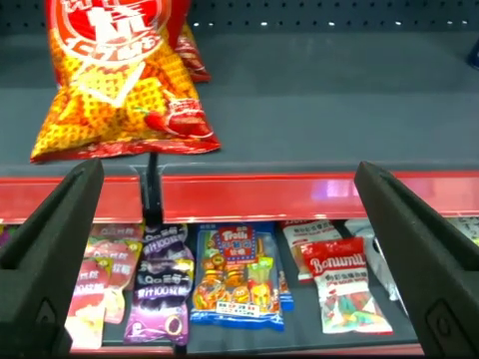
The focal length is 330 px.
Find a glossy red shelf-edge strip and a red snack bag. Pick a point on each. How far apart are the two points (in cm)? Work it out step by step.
Glossy red shelf-edge strip: pixel (220, 197), depth ≈ 22.5 cm
Red snack bag: pixel (332, 257), depth ≈ 53.6 cm
Offset across the image ≈ 22.4 cm
Depth offset = 53.6 - 22.5 = 31.1 cm
Total distance = sqrt(offset across the image^2 + depth offset^2) = sqrt(22.4^2 + 31.1^2) = 38.3 cm
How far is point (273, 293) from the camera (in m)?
0.49
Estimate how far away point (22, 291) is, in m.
0.07
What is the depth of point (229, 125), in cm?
26.3
